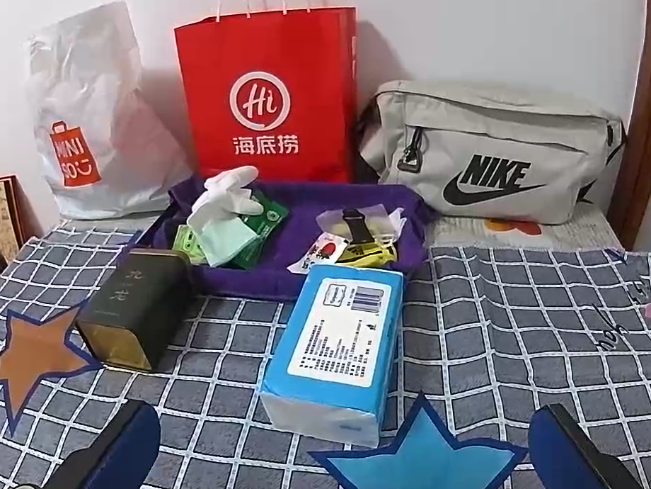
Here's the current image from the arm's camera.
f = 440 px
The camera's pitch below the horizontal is 34 deg.
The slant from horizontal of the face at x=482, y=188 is 85 deg.
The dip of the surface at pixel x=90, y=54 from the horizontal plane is 85 deg.
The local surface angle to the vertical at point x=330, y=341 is 89 deg.
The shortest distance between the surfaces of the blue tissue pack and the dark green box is 0.127 m.
